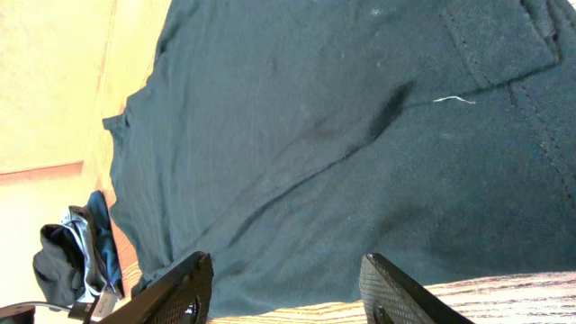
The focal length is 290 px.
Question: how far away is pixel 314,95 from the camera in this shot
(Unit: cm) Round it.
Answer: 18

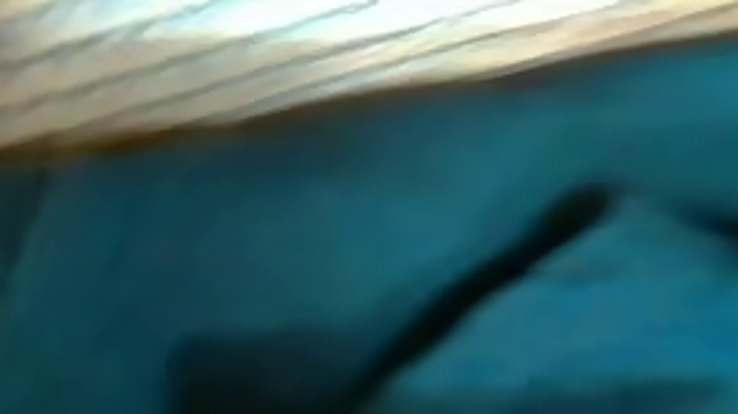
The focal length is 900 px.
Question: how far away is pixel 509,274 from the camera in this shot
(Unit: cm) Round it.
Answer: 14

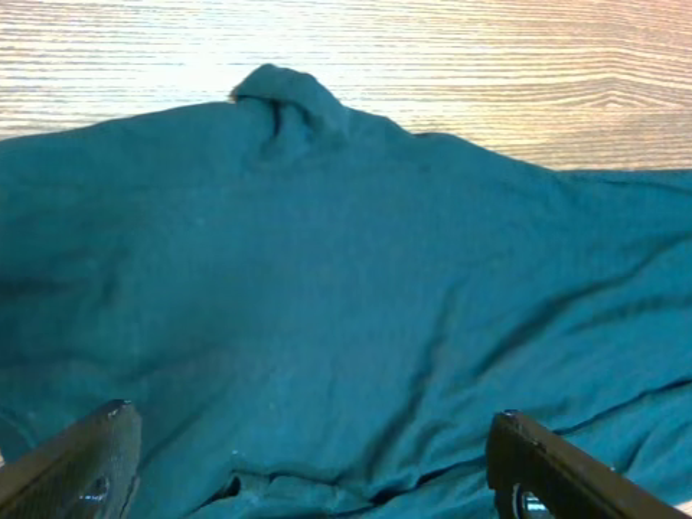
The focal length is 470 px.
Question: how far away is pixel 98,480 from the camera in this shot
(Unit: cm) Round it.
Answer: 8

